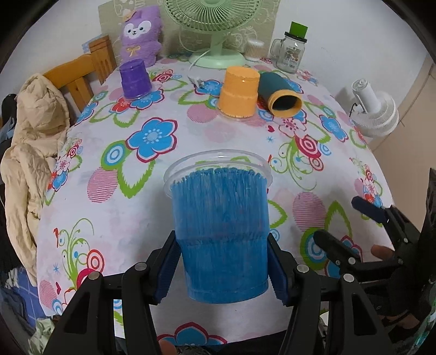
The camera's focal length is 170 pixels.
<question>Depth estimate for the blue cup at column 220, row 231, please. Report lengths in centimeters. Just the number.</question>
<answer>8.2</answer>
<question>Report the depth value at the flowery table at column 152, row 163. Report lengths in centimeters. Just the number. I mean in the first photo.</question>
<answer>21.7</answer>
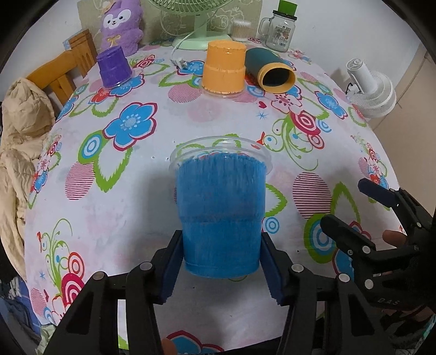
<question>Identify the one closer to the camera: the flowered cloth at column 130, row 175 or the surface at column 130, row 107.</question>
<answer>flowered cloth at column 130, row 175</answer>
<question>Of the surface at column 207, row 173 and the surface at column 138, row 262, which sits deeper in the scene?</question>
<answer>surface at column 138, row 262</answer>
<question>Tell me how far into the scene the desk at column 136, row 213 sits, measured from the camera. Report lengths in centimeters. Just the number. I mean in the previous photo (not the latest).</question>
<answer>18.5</answer>
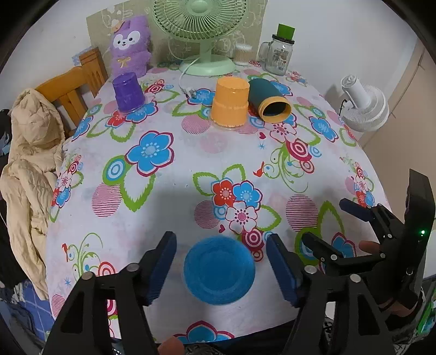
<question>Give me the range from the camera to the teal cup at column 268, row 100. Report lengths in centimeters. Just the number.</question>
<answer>26.0</answer>
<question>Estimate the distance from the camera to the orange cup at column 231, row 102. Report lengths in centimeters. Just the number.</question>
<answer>23.8</answer>
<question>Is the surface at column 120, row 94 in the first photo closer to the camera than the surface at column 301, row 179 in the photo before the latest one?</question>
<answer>No</answer>
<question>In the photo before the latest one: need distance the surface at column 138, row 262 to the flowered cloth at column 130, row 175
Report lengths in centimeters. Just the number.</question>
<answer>9.4</answer>
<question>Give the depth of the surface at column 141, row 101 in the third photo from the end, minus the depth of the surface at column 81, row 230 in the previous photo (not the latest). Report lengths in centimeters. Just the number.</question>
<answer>14.8</answer>
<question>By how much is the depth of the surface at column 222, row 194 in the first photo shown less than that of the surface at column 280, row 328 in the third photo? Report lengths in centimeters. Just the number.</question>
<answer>6.2</answer>
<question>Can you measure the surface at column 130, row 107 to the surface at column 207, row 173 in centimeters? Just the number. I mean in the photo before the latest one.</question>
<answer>21.4</answer>
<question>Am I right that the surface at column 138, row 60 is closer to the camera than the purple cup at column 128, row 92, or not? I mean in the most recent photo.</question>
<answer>No</answer>
